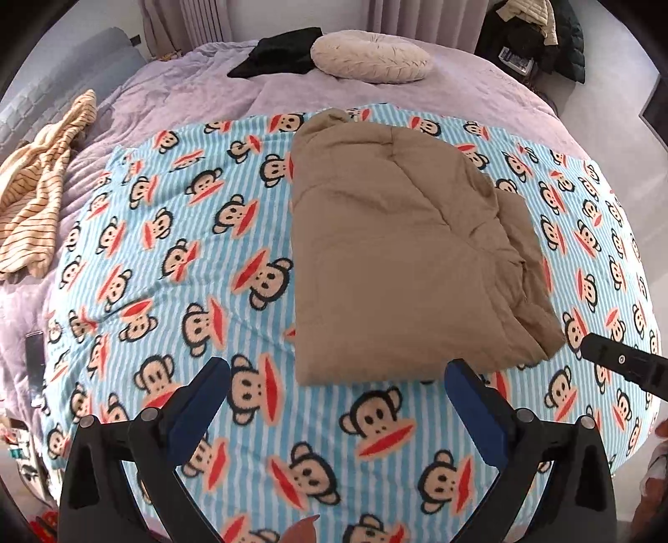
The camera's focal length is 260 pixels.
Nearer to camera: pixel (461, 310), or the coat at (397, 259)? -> Pixel (461, 310)
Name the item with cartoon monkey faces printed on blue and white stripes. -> It is a blanket or similar bed covering.
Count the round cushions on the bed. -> There is one round cushion on the bed.
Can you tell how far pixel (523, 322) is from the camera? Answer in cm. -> Around 20.1 cm
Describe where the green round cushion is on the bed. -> The round cushion is cream or beige rather than green, and it lies at the far end of the bed.
